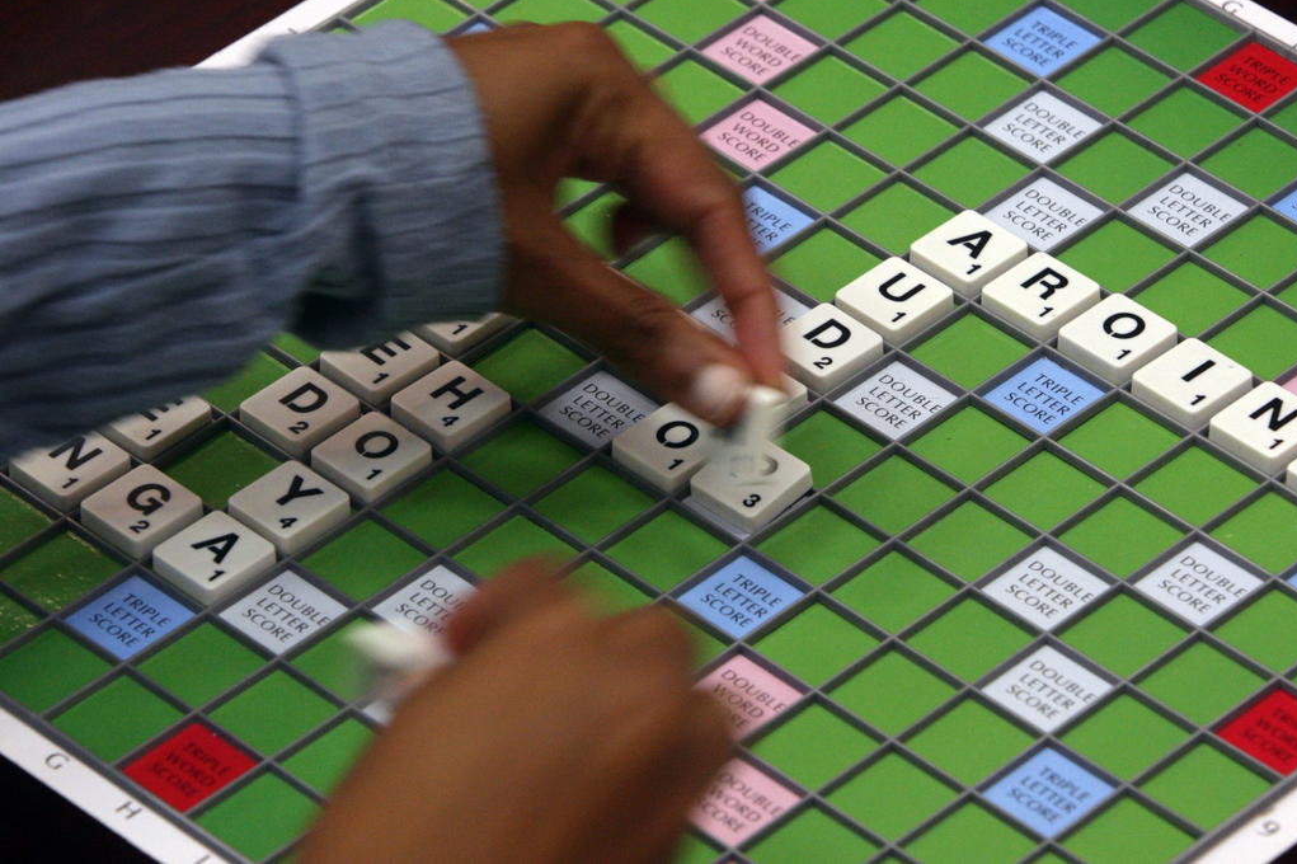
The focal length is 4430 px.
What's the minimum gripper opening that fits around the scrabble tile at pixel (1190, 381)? The width across the scrabble tile at pixel (1190, 381) works out to 19 millimeters.
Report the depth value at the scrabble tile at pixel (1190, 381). The camera depth at the scrabble tile at pixel (1190, 381) is 959 millimeters.
